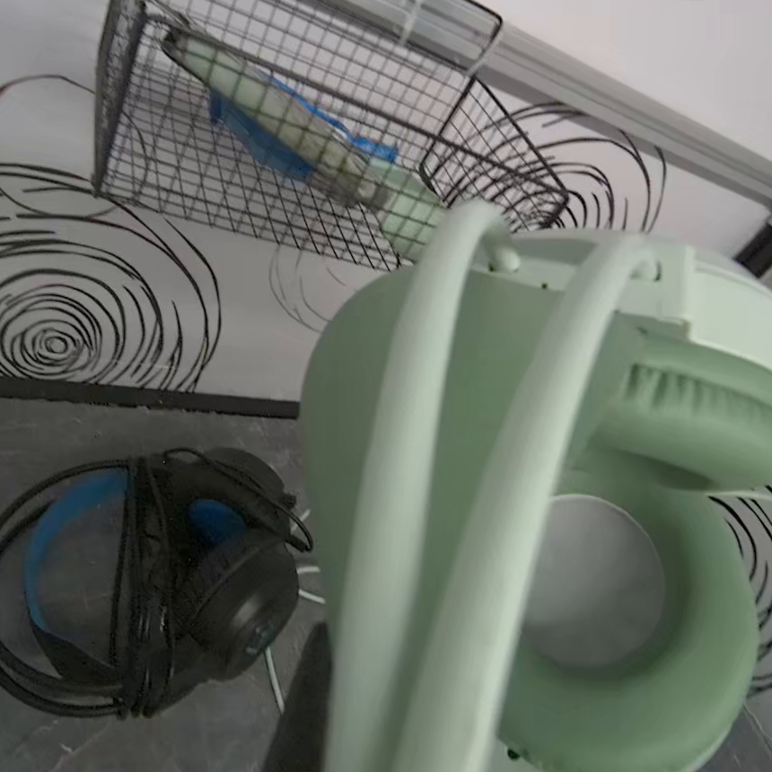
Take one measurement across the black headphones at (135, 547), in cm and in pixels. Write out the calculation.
Physical size ≈ 17.4 cm
Edges: (121, 459), (162, 708)
Apparent size = √((162 - 121)² + (708 - 459)²) = 252 px
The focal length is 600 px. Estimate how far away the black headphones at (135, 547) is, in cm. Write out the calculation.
Distance from the camera = focal length × physical size / apparent size = 600 × 17.4 / 252 = 41.4 cm
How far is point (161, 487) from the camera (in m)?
0.474
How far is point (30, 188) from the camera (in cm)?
48.3
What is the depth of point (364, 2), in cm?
41.2
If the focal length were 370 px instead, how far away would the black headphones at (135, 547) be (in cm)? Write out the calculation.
Distance from the camera = focal length × physical size / apparent size = 370 × 17.4 / 252 = 25.5 cm
